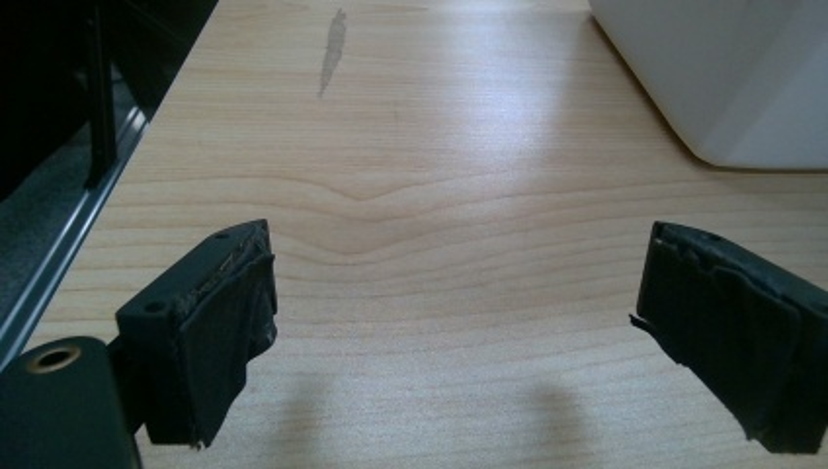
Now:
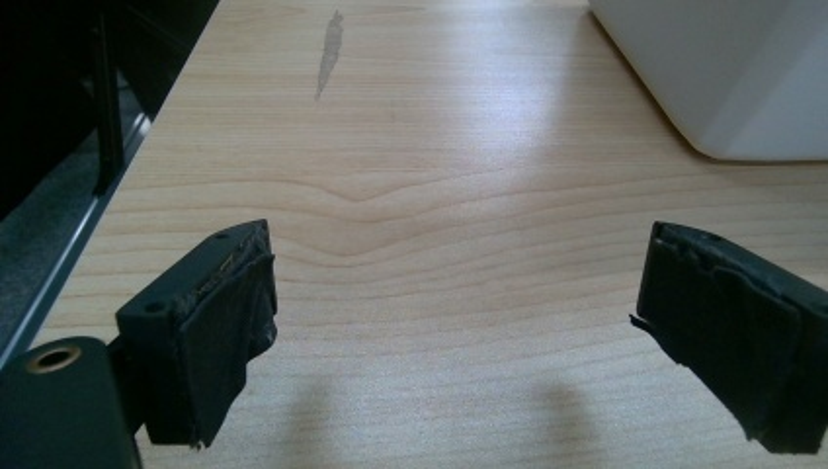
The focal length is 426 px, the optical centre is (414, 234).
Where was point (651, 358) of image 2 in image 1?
[651, 361]
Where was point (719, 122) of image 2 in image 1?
[720, 129]
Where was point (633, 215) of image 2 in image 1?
[635, 220]
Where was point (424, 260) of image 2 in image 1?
[427, 260]
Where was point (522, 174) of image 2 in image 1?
[524, 177]
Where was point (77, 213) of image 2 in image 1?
[67, 207]
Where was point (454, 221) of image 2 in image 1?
[457, 222]
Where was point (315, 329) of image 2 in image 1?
[318, 327]
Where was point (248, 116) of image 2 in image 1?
[251, 112]
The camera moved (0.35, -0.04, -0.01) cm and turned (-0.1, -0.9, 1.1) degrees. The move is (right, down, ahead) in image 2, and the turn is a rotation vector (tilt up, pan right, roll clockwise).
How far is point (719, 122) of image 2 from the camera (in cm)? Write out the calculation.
Match in image 1: (720, 129)
Lens distortion: small
Without the rotation = (720, 129) rotated by (0.1, 0.9, -1.1) degrees = (728, 121)
Disparity in x = 728 - 719 = 9 px, too small to triangulate
Estimated depth: about 15.7 cm
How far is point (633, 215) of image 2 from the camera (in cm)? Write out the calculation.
Match in image 1: (635, 220)
Lens distortion: small
Without the rotation = (635, 220) rotated by (0.1, 0.9, -1.1) degrees = (643, 215)
Disparity in x = 643 - 633 = 10 px
Pixels from centre = 643 - 414 = 229 px
Depth = (focal length * move right - pixels from centre * move ahead) / disparity = (426 * 0.35 - 229 * (-0.01)) / 10 = (149.1 - (-2.29)) / 10 = 151.39 / 10 = 15.1 cm
